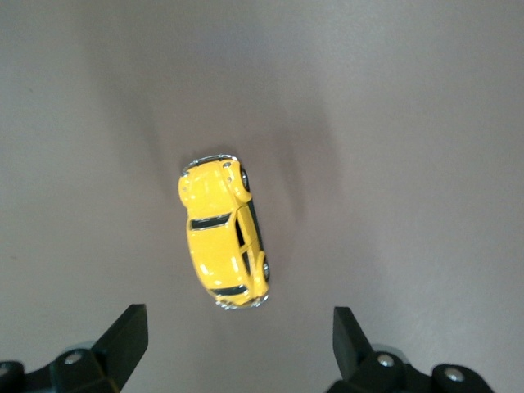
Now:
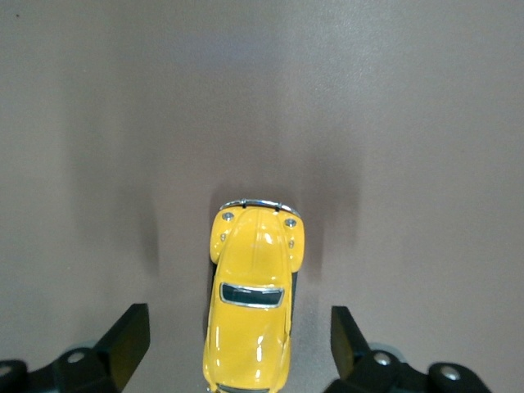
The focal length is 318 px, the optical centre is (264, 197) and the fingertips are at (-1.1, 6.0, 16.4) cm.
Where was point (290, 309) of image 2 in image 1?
[246, 226]
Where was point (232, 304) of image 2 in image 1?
[199, 230]
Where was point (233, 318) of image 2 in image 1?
[202, 240]
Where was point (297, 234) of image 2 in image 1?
[233, 171]
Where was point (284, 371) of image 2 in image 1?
[253, 271]
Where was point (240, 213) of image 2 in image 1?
[193, 169]
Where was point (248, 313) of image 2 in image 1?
[210, 234]
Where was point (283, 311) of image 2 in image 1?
[235, 226]
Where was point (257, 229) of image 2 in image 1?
[205, 176]
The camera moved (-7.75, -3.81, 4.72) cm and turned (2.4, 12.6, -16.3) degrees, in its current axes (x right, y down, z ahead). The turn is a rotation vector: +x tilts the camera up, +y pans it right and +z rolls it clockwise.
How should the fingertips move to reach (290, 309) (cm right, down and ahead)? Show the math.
Match in image 1: (246, 226)
Lens distortion: small
Corrected for the turn = (246, 226) rotated by (-2.4, -12.6, 16.3) degrees = (165, 224)
Shift in x = 165 - 290 = -125 px
Pixels from centre = 165 - 264 = -99 px
Depth = (focal length · move right - pixels from centre · move ahead) / shift = (318 · (-7.75) - (-99) · 4.72) / (-125) = (-2464.5 - (-467.28)) / (-125) = -1997.22 / (-125) = 16.0 cm
Right of the camera = (x - centre x) · depth / focal length = (290 - 264) · 16.0 / 318 = 1.3 cm
Down from the camera = (y - centre y) · depth / focal length = (309 - 197) · 16.0 / 318 = 5.6 cm
From the fingertips = (right, down, depth) - fingertips = (1.3, 5.6, 16.0) - (-1.1, 6.0, 16.4) = (2.4, -0.4, -0.4) cm
If I closed now, would that point be between the fingertips? maybe
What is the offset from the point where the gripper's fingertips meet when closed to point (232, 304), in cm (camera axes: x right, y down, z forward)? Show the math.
Match in image 1: (199, 230)
Lens distortion: small
Corrected for the turn = (199, 230) rotated by (-2.4, -12.6, 16.3) degrees = (112, 215)
Shift in x = 112 - 232 = -120 px
Pixels from centre = 112 - 264 = -152 px
Depth = (focal length · move right - pixels from centre · move ahead) / shift = (318 · (-7.75) - (-152) · 4.72) / (-120) = (-2464.5 - (-717.44)) / (-120) = -1747.06 / (-120) = 14.6 cm
Right of the camera = (x - centre x) · depth / focal length = (232 - 264) · 14.6 / 318 = -1.5 cm
Down from the camera = (y - centre y) · depth / focal length = (304 - 197) · 14.6 / 318 = 4.9 cm
From the fingertips = (right, down, depth) - fingertips = (-1.5, 4.9, 14.6) - (-1.1, 6.0, 16.4) = (-0.4, -1.1, -1.8) cm
If I closed now, would that point be between the fingertips? maybe
